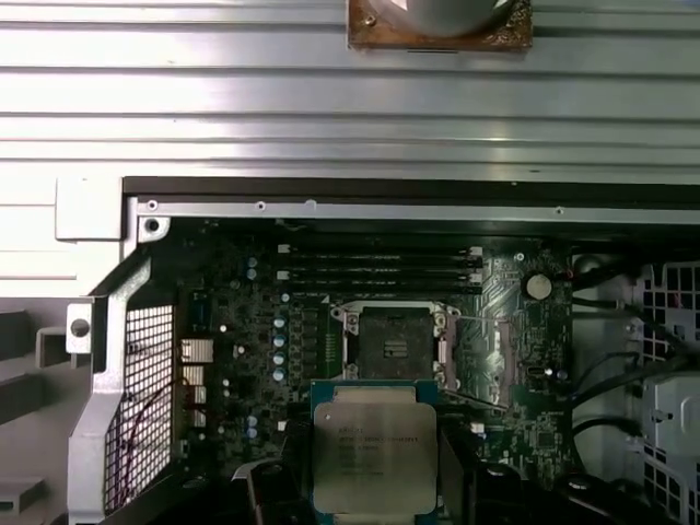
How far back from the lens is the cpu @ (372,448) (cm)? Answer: 14.9
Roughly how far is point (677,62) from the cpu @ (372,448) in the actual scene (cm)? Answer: 43.3
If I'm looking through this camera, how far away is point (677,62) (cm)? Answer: 37.5
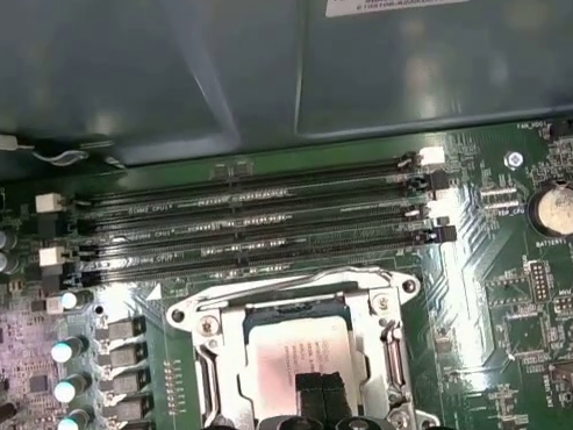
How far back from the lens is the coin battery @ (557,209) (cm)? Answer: 18.5
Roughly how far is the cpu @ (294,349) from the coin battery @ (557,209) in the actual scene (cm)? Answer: 12.0
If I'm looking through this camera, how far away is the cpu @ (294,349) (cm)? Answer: 17.8
